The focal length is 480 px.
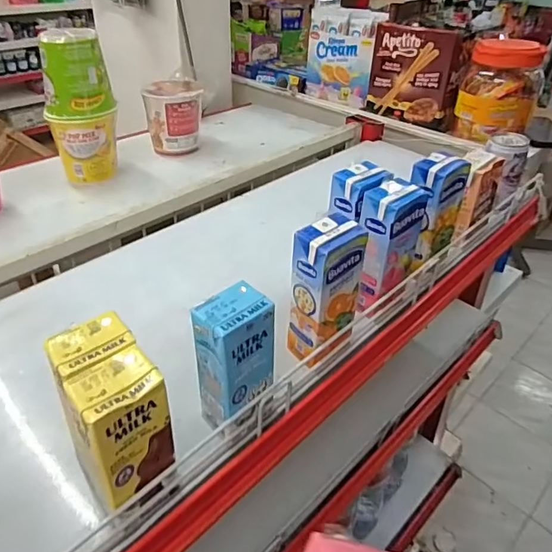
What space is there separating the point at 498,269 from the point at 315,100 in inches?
24.20

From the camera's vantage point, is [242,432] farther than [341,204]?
No

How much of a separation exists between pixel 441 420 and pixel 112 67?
1.23 meters

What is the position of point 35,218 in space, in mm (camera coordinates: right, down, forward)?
(-341, -85, 651)

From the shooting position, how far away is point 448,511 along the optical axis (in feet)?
5.21

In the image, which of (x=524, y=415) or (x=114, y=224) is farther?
(x=524, y=415)

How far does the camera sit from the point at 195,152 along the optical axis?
0.84 meters

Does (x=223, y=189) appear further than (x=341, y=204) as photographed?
Yes

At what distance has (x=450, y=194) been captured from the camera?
1.674 feet

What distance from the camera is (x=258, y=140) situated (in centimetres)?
88.0

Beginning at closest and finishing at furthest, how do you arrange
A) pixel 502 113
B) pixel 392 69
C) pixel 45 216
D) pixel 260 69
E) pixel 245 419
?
pixel 245 419 → pixel 45 216 → pixel 502 113 → pixel 392 69 → pixel 260 69

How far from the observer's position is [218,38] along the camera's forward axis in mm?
1016

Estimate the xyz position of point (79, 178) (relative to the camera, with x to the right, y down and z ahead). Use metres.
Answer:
(-0.306, -0.154, 0.708)

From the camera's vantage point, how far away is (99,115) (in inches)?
26.05

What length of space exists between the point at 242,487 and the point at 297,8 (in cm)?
122.0

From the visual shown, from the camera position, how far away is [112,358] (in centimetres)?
30.5

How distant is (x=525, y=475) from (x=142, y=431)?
1704mm

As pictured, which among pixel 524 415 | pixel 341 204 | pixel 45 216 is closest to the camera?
pixel 341 204

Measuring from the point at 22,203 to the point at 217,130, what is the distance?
1.293 feet

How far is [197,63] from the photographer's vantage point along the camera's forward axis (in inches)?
39.62

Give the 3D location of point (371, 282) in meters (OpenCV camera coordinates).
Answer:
(0.093, 0.002, 0.481)

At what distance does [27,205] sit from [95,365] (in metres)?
0.48

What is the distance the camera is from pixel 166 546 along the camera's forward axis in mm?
367
